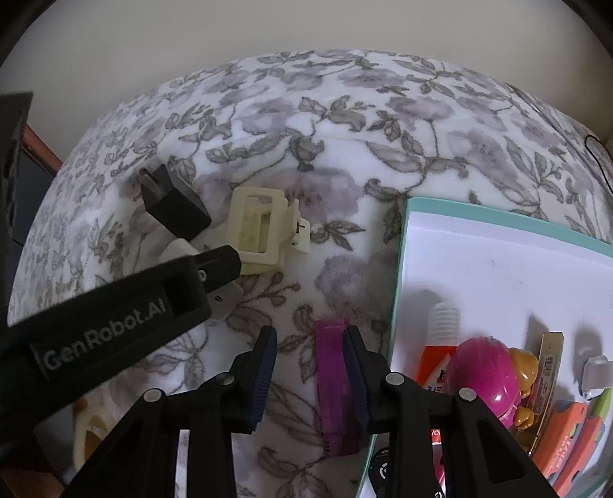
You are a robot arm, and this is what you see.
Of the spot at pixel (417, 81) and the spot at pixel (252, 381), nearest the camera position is the spot at pixel (252, 381).
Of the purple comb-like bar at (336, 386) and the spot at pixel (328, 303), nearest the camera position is the purple comb-like bar at (336, 386).
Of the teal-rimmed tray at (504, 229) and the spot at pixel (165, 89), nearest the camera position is the teal-rimmed tray at (504, 229).
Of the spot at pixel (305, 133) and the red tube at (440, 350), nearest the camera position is the red tube at (440, 350).
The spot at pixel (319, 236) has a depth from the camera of 16 centimeters.
